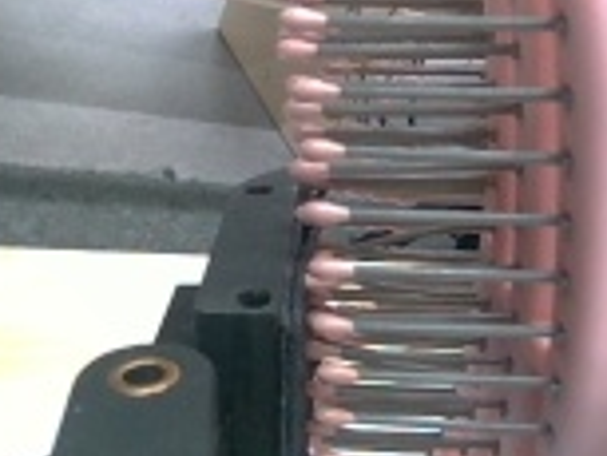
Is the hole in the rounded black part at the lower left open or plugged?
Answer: The hole looks open, with a dark centre.
What's the length of the vector from the brush at column 529, row 208 to pixel column 220, row 148? (in inches)
Answer: About 62.8 inches.
How far does the brush at column 529, row 208 lie from the point of view of this shot? (in inches)
Answer: About 3.0 inches from the camera.
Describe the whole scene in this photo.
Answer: A pink brush with rows of thin grey bristles fills the right side of the view, very close to the camera. A black mechanical part with holes in it sits at the lower left, and one hole has a brass-coloured ring. Behind them are grey surfaces, a tan object and a bright pale area.
Tell me the distance between the camera and pixel column 577, row 370. (in inches)
Answer: That's 2.9 inches.
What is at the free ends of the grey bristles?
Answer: Rounded pink tips
